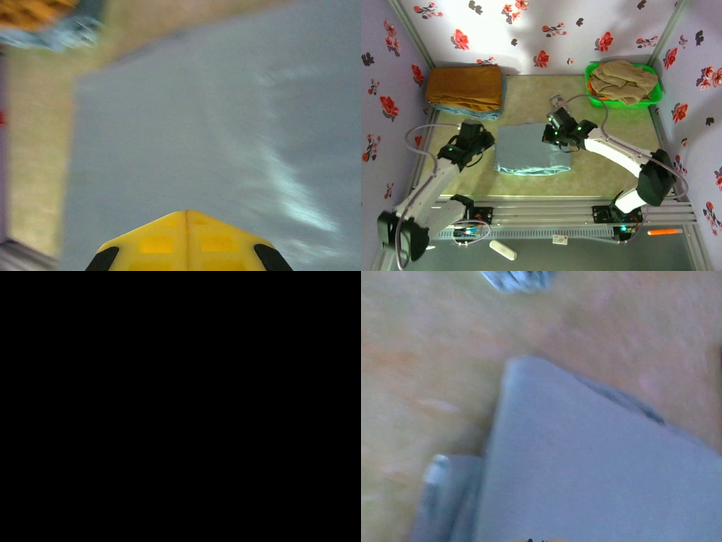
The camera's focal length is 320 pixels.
[INFO] the cloth at (615, 494) depth from viewpoint (cm): 25
[INFO] L/R of the cloth at (615, 494) w.r.t. gripper: right
